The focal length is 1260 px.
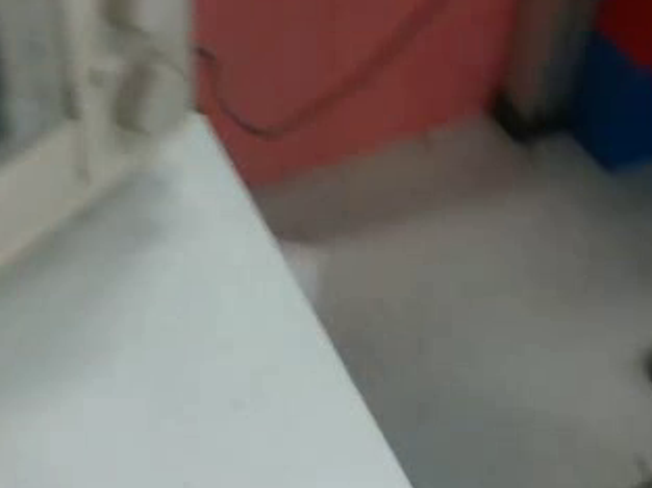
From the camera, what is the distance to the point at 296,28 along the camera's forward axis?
129.4 cm

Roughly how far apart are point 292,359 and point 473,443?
2.016 ft

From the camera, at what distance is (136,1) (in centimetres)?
57.3

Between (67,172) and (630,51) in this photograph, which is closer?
(67,172)

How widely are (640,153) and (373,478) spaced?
97.6 cm

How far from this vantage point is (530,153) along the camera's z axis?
4.667 ft

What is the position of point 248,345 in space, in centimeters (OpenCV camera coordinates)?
(-3.6, 4.8, 59.4)

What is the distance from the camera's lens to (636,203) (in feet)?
4.538

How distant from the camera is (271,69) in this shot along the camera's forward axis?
131.2cm

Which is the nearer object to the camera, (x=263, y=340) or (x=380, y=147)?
(x=263, y=340)

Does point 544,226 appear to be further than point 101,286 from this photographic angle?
Yes

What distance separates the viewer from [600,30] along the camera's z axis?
139.6 cm

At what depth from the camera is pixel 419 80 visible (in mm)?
1429

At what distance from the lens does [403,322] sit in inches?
49.49

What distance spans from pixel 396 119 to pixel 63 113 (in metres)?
0.892

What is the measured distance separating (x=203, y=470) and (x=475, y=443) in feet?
2.160

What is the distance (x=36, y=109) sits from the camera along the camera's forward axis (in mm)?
572

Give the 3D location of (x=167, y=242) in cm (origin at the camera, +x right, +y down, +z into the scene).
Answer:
(-8.0, -0.1, 63.1)

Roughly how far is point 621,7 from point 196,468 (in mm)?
949

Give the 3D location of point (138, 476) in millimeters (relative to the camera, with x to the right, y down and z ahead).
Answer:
(-82, 102, 543)

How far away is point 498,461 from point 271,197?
383 mm
